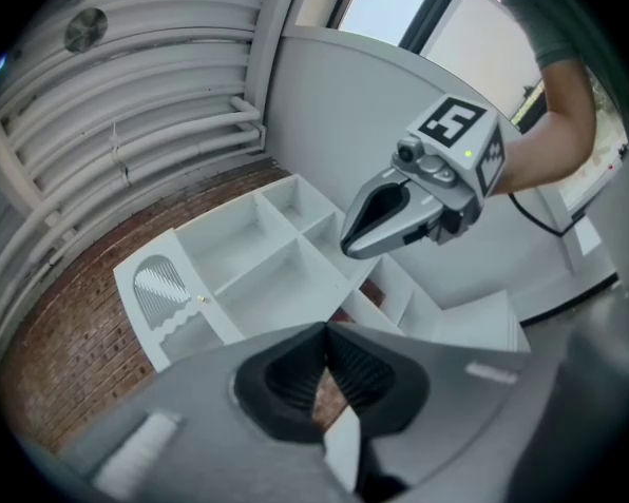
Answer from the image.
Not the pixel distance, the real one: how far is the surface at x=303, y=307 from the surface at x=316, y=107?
48.9 in.
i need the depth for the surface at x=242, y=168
47.4 in.
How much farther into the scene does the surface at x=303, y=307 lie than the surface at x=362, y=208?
24.8 in.
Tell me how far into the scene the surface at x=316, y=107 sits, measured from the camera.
32.4 in.
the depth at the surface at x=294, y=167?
49.8 in.
